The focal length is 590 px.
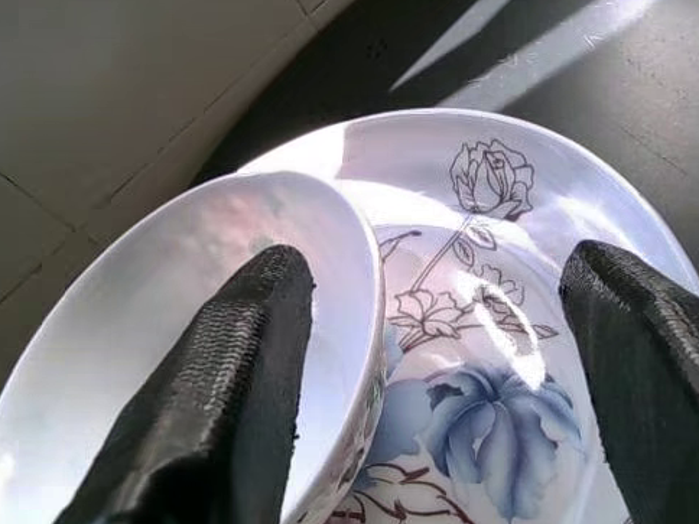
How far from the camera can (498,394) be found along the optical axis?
0.530 feet

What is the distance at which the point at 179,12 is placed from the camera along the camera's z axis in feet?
1.073

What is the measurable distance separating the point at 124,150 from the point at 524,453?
28.4 centimetres

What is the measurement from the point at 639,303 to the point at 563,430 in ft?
0.273

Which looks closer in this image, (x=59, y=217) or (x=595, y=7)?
(x=595, y=7)

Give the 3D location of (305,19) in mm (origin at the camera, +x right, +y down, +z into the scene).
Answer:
(-28, -156, 369)

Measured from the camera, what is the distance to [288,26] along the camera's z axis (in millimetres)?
365

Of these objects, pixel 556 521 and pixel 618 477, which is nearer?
pixel 618 477

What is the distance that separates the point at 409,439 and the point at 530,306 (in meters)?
0.052

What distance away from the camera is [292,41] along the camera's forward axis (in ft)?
1.213

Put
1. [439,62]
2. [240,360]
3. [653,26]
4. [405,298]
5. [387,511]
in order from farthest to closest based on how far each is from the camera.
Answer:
[439,62]
[653,26]
[405,298]
[387,511]
[240,360]

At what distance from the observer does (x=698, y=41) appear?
21.3 centimetres

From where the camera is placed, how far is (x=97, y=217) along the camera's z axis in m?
0.351

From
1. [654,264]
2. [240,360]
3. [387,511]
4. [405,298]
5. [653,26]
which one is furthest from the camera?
[653,26]

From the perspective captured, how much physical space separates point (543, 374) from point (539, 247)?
3.9 centimetres

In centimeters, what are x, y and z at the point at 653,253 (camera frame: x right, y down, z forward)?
(7.4, -0.2, 13.8)

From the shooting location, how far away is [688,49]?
8.38 inches

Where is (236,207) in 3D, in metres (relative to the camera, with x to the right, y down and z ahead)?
(-0.039, -0.019, 0.202)

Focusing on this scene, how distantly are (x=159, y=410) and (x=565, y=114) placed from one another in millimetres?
204

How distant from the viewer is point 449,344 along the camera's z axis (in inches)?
6.96

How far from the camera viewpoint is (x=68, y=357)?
0.202 metres

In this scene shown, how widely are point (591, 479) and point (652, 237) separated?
2.38 inches
